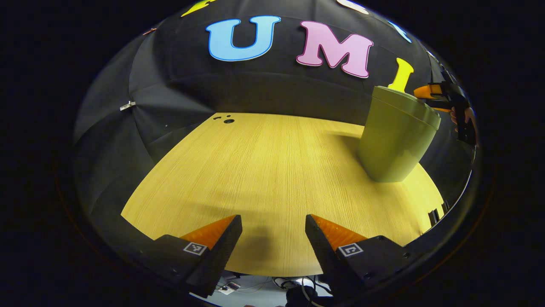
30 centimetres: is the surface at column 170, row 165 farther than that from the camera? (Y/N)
Y
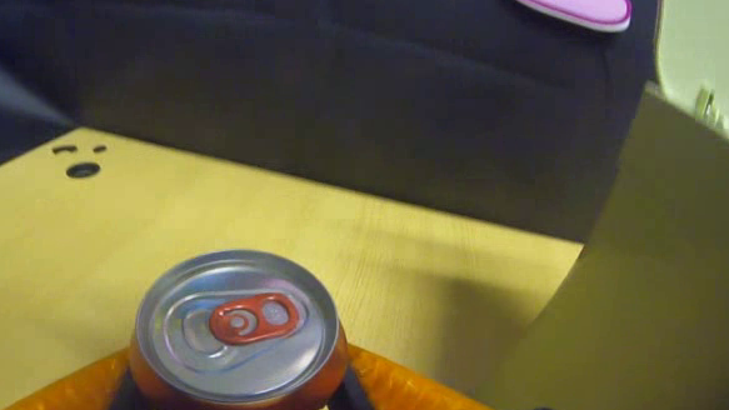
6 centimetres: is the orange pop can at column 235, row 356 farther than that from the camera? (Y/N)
Y
